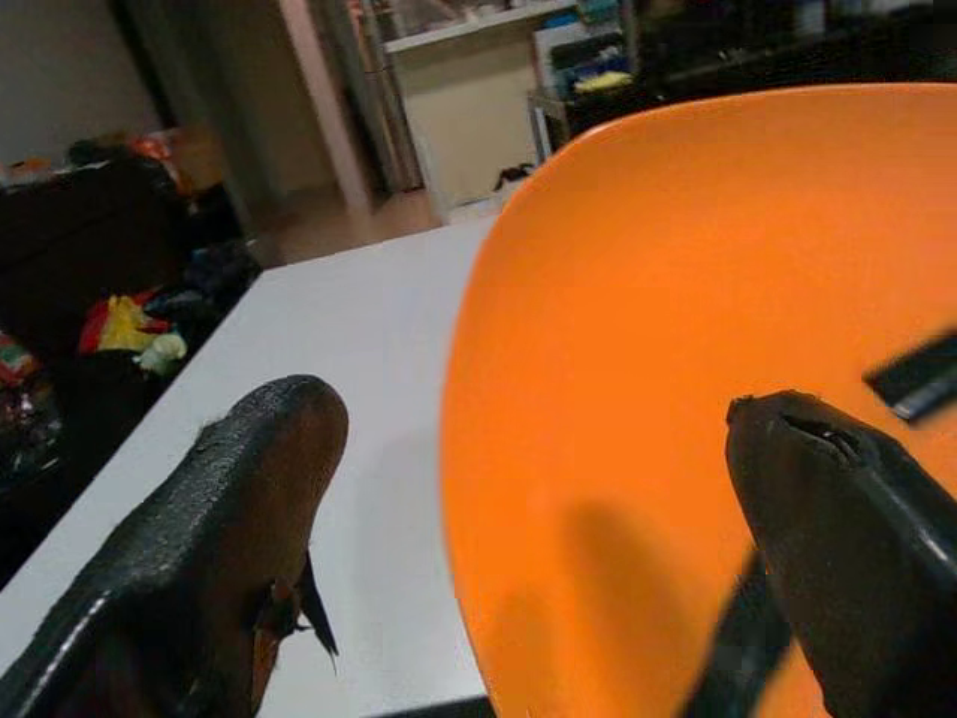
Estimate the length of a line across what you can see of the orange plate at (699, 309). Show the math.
Actual size: about 15.2 cm
Opposite edges: (699, 103), (699, 669)
Size in the image = 669 - 103 = 566 px
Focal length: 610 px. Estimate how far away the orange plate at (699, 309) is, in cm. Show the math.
Distance = focal length * actual size / size in the image = 610 * 15.2 / 566 = 16.4 cm
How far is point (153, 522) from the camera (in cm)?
6.3
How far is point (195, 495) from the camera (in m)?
0.065
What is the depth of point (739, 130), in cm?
18.1
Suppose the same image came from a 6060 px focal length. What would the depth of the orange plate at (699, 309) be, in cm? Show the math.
Distance = focal length * actual size / size in the image = 6060 * 15.2 / 566 = 162.7 cm
